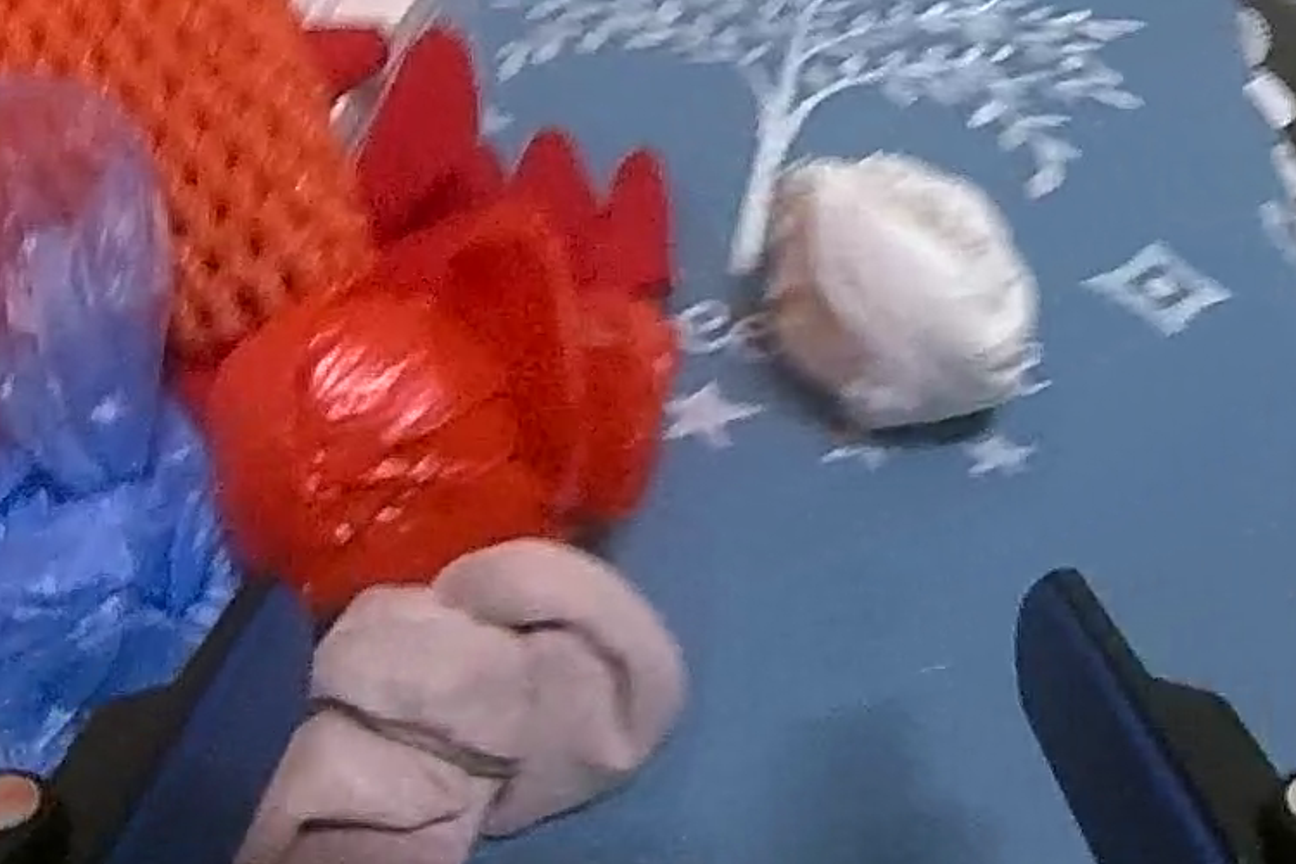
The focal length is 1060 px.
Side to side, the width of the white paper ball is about 54 millimetres.
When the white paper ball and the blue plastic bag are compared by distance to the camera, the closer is the blue plastic bag.
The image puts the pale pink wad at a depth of 125 millimetres.
